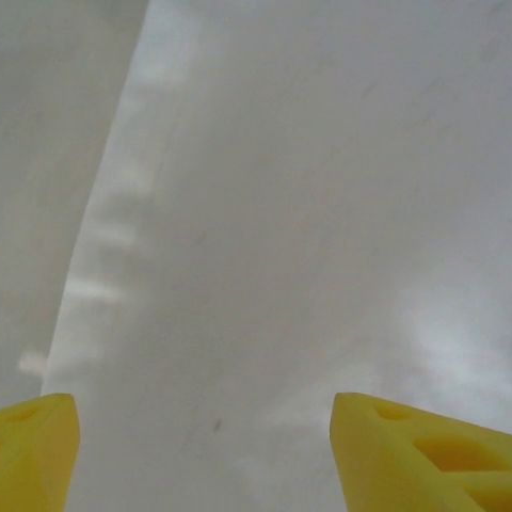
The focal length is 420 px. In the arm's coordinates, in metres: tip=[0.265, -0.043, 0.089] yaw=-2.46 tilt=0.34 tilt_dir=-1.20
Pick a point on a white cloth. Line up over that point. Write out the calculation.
White cloth: pixel (315, 224)
Spot straight below the gripper: (182, 322)
Offset right in the picture ~ 0.053 m
Offset up in the picture ~ 0.038 m
Picture right, in the arm's axes = (cos(yaw), sin(yaw)) = (cos(-2.46), sin(-2.46)) = (-0.777, -0.630)
Picture up, in the arm's axes = (-sin(yaw), cos(yaw)) = (0.630, -0.777)
Move = offset right * picture right + offset up * picture up = 0.053 * (-0.777, -0.630) + 0.038 * (0.630, -0.777) = (-0.017, -0.063) m
Target = tip + move = (0.265, -0.043) + (-0.017, -0.063) = (0.248, -0.106) m
Length of the move = sqrt((-0.017)**2 + (-0.063)**2) = 0.065 m
Lined up to begin with (within 0.02 m)? 0.065 >= 0.02, so no
